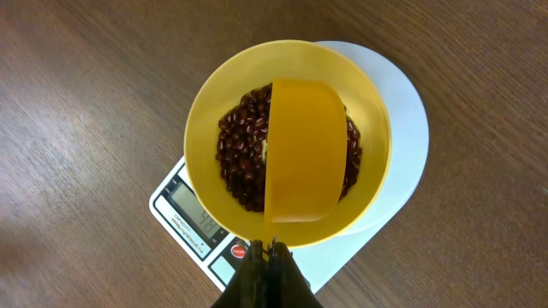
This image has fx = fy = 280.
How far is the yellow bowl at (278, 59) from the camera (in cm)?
16.2
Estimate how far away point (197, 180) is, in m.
0.170
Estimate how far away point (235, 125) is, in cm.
19.4
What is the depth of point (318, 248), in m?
0.209
